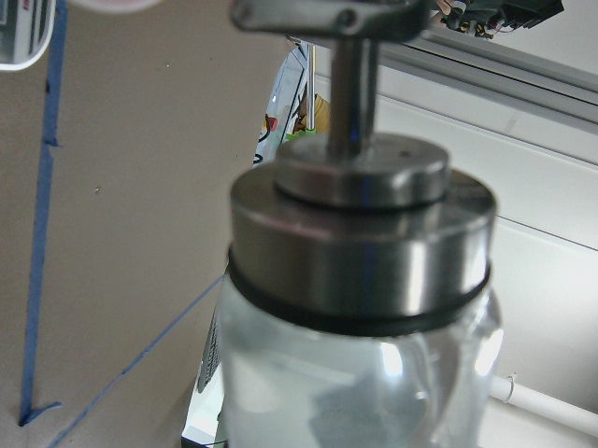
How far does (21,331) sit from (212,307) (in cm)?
45.5

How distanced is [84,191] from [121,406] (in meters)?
0.30

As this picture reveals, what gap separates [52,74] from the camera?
0.735ft

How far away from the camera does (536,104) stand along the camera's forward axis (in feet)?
1.67

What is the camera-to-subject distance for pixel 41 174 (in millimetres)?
240

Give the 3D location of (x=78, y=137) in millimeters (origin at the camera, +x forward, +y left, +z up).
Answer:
(259, 133, 51)

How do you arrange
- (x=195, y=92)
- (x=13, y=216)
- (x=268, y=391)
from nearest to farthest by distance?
1. (x=13, y=216)
2. (x=268, y=391)
3. (x=195, y=92)

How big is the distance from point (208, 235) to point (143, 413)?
246 mm

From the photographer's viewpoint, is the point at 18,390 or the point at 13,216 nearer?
the point at 13,216

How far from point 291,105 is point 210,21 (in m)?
0.72

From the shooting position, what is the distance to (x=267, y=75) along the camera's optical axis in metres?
0.56

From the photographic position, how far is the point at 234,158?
0.55 meters

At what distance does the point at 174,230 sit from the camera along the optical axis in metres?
0.45

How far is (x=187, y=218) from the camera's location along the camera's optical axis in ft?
1.55

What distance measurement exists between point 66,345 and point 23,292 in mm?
86

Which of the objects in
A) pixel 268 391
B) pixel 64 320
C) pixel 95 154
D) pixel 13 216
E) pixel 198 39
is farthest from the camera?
pixel 198 39

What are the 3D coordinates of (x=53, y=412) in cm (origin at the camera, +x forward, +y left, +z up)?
(34.4, 19.7, -15.2)

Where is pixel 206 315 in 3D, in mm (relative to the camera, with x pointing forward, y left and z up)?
(698, 152, -151)

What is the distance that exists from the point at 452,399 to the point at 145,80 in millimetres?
301

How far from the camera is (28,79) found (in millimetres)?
211

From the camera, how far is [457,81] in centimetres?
51.9

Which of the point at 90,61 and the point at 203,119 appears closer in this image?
the point at 90,61

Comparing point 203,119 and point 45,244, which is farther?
point 203,119
